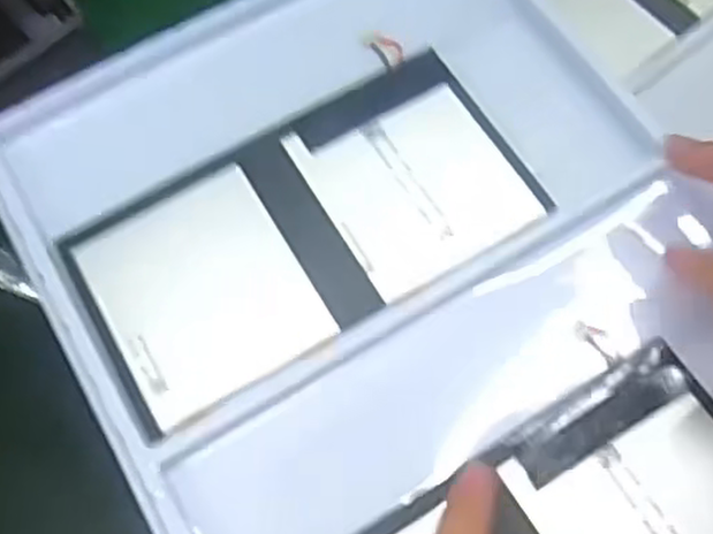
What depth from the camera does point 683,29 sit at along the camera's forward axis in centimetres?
48.0

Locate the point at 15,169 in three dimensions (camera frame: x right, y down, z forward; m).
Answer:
(-0.137, -0.039, 0.340)

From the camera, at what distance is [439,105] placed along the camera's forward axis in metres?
0.353

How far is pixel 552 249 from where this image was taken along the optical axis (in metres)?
0.323

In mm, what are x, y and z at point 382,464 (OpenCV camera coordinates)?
(9, 70, 298)

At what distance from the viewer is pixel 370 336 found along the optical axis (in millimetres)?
313

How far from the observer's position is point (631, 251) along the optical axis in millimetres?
314

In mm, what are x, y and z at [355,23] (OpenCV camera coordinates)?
(0, -106, 369)

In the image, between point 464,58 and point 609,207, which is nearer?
point 609,207

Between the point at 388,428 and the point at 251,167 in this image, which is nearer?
the point at 388,428

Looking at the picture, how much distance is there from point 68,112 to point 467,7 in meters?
0.177

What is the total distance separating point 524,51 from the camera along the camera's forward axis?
1.191ft

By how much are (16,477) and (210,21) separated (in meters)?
0.284

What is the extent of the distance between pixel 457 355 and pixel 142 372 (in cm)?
11.6

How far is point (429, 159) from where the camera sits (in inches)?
13.50

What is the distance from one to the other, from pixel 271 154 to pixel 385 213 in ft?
0.174

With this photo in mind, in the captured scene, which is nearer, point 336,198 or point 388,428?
point 388,428

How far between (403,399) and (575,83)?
6.03 inches

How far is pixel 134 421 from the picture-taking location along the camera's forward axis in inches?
11.79

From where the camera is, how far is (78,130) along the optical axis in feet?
1.138

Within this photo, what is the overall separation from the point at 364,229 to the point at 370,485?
9.6 cm
